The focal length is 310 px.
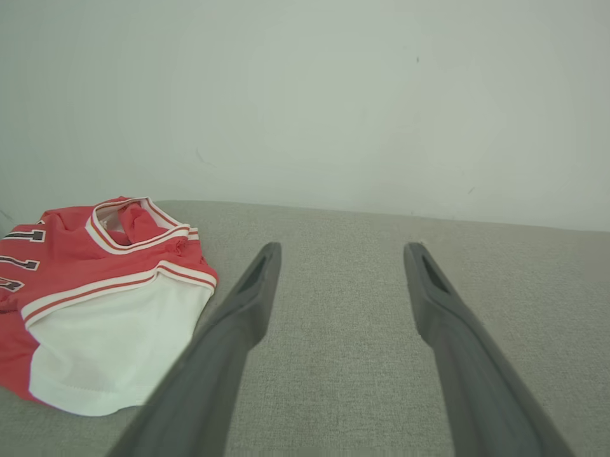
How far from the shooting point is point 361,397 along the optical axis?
23.6 centimetres

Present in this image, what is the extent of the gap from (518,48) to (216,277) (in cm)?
62.0

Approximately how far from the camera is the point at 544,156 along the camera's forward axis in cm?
59.0

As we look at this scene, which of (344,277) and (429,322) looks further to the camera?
(344,277)

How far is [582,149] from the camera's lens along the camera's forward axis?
0.58 metres

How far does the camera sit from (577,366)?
257mm

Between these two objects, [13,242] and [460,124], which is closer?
[13,242]

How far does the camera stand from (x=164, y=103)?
0.58m

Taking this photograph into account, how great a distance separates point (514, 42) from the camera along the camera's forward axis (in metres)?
0.49

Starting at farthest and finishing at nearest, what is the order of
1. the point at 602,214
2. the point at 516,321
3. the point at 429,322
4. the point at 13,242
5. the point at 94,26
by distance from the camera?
1. the point at 602,214
2. the point at 94,26
3. the point at 13,242
4. the point at 516,321
5. the point at 429,322

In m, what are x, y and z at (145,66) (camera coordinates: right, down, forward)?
(-0.278, -0.283, 0.554)

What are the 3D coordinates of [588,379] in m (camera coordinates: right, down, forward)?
(0.251, 0.136, 0.247)

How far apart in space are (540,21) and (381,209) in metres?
0.45

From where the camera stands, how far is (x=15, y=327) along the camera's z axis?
0.27 m

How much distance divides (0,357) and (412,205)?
25.32 inches

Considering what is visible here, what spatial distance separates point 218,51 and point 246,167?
0.691ft

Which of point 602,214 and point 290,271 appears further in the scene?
point 602,214

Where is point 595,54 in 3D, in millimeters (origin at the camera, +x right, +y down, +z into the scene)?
(533, -321, 490)

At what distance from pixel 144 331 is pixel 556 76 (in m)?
0.74

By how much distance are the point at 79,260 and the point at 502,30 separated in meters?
0.70

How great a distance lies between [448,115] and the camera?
562 millimetres

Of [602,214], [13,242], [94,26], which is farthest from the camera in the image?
[602,214]

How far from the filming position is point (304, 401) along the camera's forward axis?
0.23 meters
